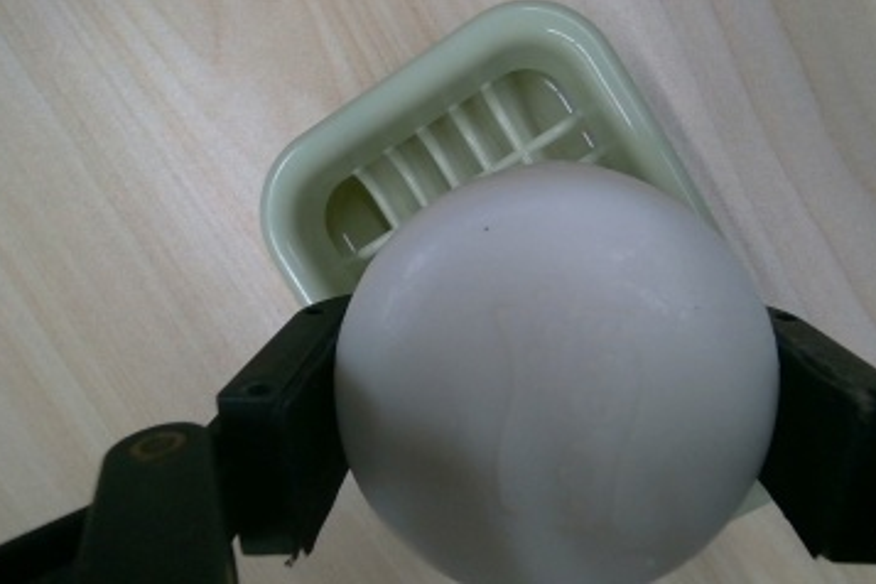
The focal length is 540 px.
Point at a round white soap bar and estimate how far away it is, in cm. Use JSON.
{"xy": [558, 357], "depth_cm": 6.8}
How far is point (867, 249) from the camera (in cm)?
13.8
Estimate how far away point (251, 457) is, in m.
0.067
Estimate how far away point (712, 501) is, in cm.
7.2
